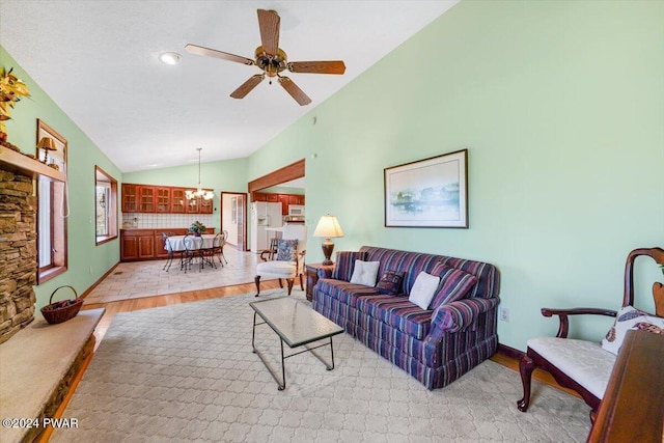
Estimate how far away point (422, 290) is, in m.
2.551
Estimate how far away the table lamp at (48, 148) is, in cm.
243.4
